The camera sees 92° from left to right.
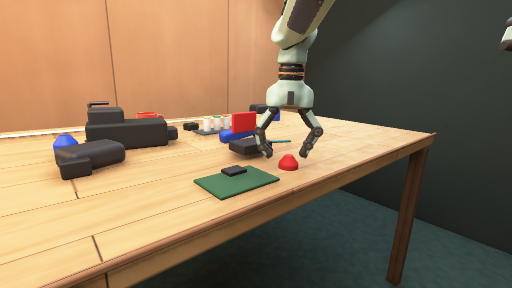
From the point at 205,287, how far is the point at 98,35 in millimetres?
1445

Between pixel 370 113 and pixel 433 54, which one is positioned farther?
pixel 370 113

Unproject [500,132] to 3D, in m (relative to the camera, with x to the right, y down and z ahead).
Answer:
(1.495, -0.070, 1.528)

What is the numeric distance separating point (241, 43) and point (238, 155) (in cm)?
148.6

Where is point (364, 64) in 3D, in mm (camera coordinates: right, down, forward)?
(906, -664, 2087)

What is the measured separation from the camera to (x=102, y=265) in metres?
0.29

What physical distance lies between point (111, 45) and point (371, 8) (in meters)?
1.90

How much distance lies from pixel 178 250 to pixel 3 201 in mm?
344

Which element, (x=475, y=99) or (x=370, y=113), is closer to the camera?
(x=475, y=99)

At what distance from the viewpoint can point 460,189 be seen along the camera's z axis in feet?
5.64

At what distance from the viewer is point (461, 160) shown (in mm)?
1691

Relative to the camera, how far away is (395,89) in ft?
6.35

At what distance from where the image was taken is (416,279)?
134.9 centimetres

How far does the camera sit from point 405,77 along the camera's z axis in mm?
1872

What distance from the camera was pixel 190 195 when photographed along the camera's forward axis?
481mm

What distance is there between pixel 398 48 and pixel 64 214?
2186 mm

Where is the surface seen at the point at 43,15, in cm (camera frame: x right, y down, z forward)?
(-102.1, -61.7, 120.1)

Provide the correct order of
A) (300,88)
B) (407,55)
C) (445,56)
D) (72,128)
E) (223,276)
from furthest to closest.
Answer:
(407,55)
(445,56)
(223,276)
(72,128)
(300,88)

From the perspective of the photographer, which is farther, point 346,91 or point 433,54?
point 346,91

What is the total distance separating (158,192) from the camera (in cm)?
48.9

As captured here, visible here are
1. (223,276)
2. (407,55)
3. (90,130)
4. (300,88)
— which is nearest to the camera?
(300,88)

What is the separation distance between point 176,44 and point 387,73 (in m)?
1.59

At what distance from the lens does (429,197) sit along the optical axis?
186.7 centimetres
